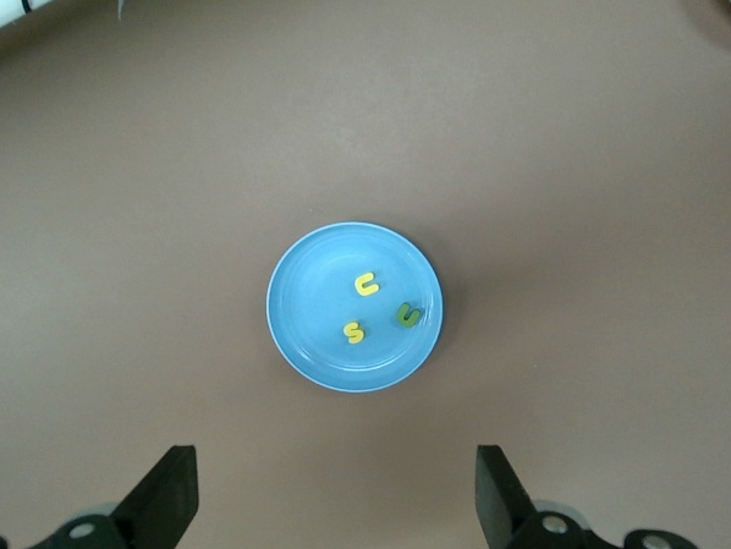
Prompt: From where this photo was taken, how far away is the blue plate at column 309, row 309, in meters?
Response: roughly 0.552 m

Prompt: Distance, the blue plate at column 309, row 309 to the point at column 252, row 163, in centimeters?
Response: roughly 17.7 cm

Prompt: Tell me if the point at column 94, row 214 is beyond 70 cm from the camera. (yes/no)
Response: no

